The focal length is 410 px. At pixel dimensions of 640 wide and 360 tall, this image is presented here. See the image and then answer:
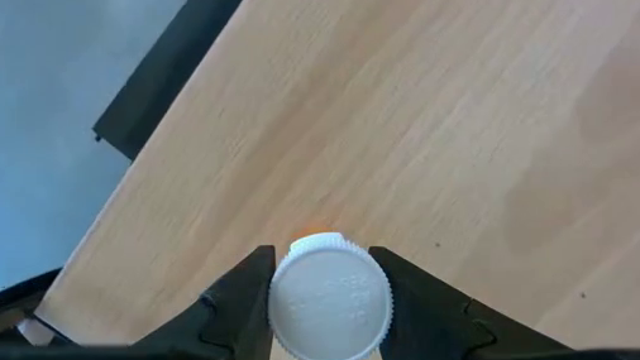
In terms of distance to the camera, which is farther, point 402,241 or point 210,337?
point 402,241

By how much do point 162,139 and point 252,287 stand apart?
0.08 metres

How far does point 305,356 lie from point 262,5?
0.380 feet

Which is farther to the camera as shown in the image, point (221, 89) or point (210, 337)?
point (221, 89)

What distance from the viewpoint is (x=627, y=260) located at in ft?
0.49

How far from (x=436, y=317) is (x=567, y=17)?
0.13m

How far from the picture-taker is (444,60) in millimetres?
146

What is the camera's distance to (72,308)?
0.451 feet

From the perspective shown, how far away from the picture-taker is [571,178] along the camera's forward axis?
0.487 feet

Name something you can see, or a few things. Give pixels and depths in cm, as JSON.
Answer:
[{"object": "white-capped bottle", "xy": [329, 305], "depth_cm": 8.2}]

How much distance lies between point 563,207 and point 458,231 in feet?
0.12

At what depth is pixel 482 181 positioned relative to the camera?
147 mm

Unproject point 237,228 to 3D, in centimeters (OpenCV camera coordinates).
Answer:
(-2.9, 1.7, 14.1)

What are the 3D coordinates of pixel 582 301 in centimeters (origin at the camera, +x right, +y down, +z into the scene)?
(9.2, 4.3, 14.8)

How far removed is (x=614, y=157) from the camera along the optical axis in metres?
0.15

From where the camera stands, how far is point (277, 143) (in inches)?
5.60

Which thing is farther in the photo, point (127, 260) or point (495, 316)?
point (127, 260)

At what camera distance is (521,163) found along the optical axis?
0.484 ft
